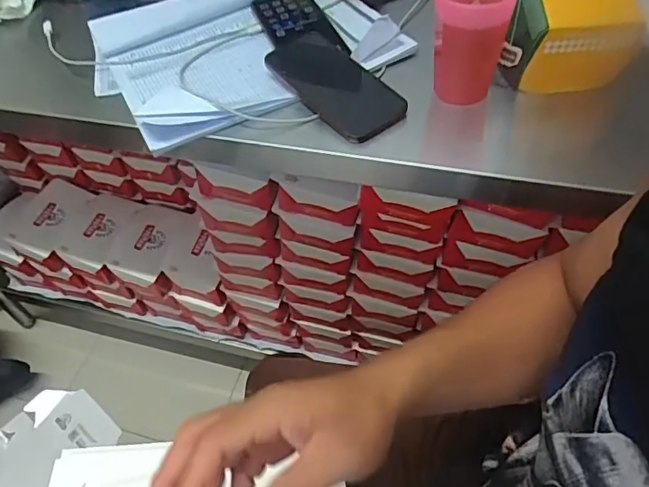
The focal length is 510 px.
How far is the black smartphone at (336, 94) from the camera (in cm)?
56.8
